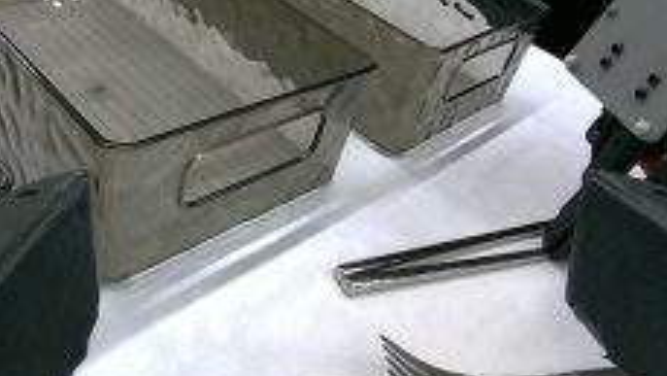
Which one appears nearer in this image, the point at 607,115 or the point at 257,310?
the point at 257,310

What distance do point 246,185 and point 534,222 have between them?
17.7 centimetres

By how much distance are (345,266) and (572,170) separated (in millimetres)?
209

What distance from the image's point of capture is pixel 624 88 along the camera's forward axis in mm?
261

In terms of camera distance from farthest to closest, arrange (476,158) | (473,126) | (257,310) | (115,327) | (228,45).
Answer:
1. (473,126)
2. (476,158)
3. (228,45)
4. (257,310)
5. (115,327)

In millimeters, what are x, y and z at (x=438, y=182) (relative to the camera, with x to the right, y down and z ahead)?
(62, -4, 385)

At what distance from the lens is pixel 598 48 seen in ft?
0.879

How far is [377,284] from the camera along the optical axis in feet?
1.003

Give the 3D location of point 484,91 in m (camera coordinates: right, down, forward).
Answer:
(0.103, -0.067, 0.442)

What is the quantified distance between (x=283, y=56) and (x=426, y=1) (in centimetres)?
19.6

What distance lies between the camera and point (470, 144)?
428mm

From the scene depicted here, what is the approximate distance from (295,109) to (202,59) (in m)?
0.153

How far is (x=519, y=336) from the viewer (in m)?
0.306

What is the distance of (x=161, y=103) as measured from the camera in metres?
0.365

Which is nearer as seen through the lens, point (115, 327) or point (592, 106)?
point (115, 327)

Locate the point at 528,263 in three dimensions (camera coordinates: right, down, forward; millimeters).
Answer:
(104, 40, 349)

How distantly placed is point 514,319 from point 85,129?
215mm

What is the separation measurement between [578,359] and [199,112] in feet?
0.778

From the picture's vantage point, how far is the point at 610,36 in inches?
10.36

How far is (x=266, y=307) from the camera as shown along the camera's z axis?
0.276 metres

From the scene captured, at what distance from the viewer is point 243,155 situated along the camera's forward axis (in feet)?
1.145

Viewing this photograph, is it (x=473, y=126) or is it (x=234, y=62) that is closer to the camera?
(x=234, y=62)

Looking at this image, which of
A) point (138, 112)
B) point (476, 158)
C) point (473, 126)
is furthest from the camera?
point (473, 126)
